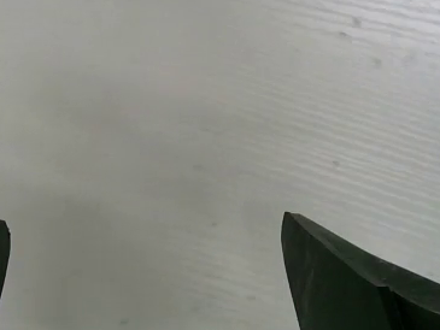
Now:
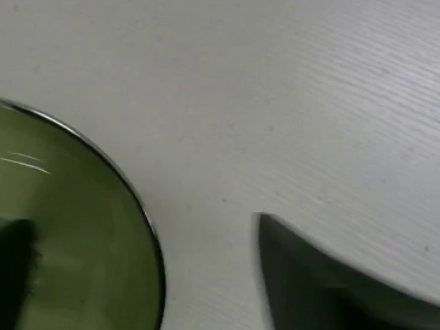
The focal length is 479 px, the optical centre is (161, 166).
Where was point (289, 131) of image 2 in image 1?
[156, 58]
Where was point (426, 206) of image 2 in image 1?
[325, 114]
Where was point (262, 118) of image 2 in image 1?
[121, 49]
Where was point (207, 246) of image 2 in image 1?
[97, 209]
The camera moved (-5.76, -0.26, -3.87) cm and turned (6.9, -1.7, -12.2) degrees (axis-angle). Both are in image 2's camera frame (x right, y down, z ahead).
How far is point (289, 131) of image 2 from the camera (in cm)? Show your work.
Match in image 1: (156, 58)
Lens distortion: small
Without the rotation = (156, 58) rotated by (-6.9, 1.7, 12.2) degrees = (187, 120)
Shift in x = 187 - 289 = -102 px
Pixels from centre = 187 - 161 = 26 px
Depth = (focal length * move right - pixels from centre * move ahead) / shift = (479 * (-5.76) - 26 * (-3.87)) / (-102) = (-2759.04 - (-100.62)) / (-102) = -2658.42 / (-102) = 26.1 cm
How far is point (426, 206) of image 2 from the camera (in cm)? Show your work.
Match in image 1: (325, 114)
Lens distortion: small
Without the rotation = (325, 114) rotated by (-6.9, 1.7, 12.2) degrees = (342, 209)
Shift in x = 342 - 426 = -84 px
Pixels from centre = 342 - 161 = 181 px
Depth = (focal length * move right - pixels from centre * move ahead) / shift = (479 * (-5.76) - 181 * (-3.87)) / (-84) = (-2759.04 - (-700.47)) / (-84) = -2058.57 / (-84) = 24.5 cm
